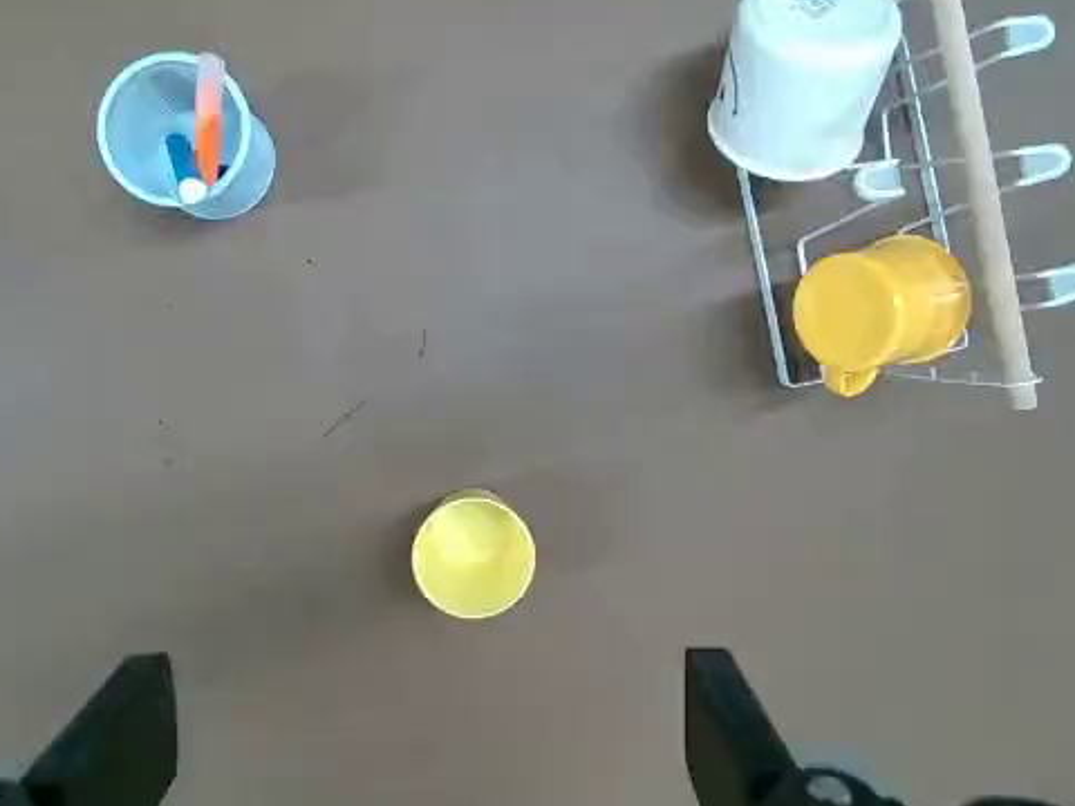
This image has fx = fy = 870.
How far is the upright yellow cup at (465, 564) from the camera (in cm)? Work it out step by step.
Actual span ≈ 8.3 cm
Edge pixels: (429, 601), (517, 514)
Span in the image = √((517 − 429)² + (601 − 514)²) = 124 px
Distance = focal length × actual span / span in the image = 870 × 8.3 / 124 = 58.2 cm
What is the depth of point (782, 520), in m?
0.622
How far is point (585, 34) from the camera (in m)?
0.606
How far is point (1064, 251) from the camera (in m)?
0.617
